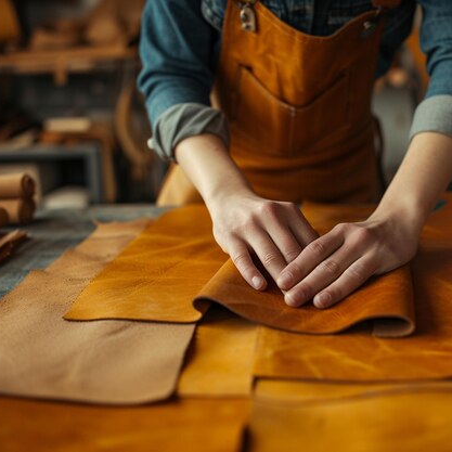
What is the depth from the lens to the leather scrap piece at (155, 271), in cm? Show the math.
Edges: (82, 321), (202, 205)
Actual size across the line of sight ≈ 27.1 cm
Size in the image = √((202 - 82)² + (321 - 205)²) = 167 px
Focal length ≈ 590 px
Distance from the camera = focal length × actual size / size in the image = 590 × 27.1 / 167 = 95.7 cm
